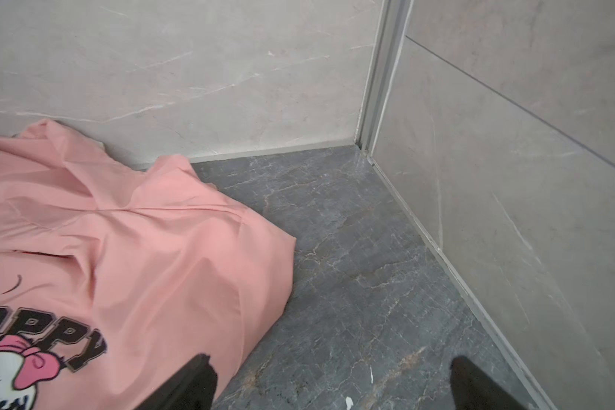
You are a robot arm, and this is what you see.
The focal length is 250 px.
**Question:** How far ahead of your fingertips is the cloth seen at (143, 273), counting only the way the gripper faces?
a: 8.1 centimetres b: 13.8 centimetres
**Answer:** b: 13.8 centimetres

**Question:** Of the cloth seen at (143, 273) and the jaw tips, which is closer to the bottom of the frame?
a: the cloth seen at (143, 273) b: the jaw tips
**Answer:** b: the jaw tips

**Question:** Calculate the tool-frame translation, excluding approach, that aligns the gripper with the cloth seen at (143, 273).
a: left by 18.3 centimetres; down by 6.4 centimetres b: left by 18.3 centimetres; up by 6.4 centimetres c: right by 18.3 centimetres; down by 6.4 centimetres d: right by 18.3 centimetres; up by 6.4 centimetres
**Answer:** a: left by 18.3 centimetres; down by 6.4 centimetres

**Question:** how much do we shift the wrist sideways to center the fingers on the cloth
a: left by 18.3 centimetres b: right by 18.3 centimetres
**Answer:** a: left by 18.3 centimetres

